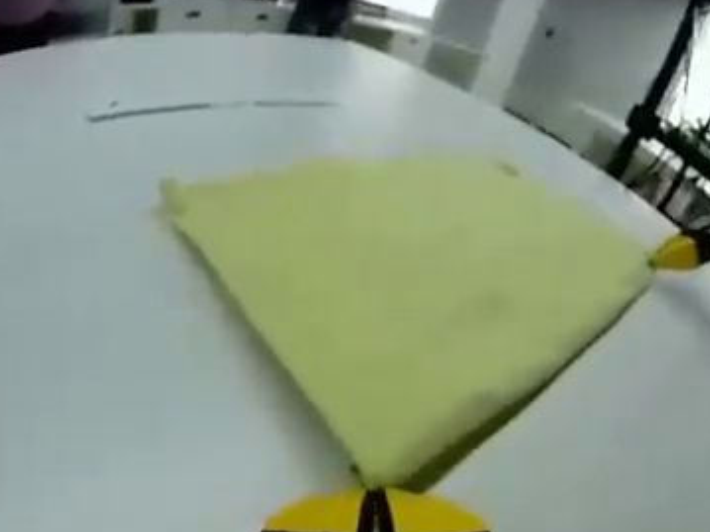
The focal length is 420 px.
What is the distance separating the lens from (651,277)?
336 millimetres

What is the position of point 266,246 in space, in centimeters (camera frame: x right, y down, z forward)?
(-4.7, -1.1, 21.8)

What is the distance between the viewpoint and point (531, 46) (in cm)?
427.6

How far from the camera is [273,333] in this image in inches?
6.74

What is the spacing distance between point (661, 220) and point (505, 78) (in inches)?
170.09

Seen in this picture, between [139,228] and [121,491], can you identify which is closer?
[121,491]

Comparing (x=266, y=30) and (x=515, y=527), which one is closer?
(x=515, y=527)

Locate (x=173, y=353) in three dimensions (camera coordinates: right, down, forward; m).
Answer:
(-0.073, 0.033, 0.155)

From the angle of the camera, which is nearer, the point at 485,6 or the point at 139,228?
the point at 139,228

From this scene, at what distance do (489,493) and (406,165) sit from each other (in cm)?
28.7

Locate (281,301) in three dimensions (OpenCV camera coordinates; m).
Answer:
(-0.033, 0.016, 0.187)

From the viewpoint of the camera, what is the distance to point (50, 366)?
5.18 inches

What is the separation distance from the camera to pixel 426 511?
0.294ft

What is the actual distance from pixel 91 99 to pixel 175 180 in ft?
0.786

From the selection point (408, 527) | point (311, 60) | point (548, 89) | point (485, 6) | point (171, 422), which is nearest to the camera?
point (408, 527)

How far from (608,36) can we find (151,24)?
444.6 centimetres

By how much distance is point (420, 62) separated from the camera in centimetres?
295.0

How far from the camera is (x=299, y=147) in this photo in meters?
0.346

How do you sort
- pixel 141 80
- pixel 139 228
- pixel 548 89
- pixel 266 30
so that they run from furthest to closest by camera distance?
pixel 548 89
pixel 266 30
pixel 141 80
pixel 139 228

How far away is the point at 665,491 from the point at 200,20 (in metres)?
2.488

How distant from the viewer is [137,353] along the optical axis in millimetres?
150

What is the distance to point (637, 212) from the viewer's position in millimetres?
506

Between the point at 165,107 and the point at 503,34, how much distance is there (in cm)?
447.7
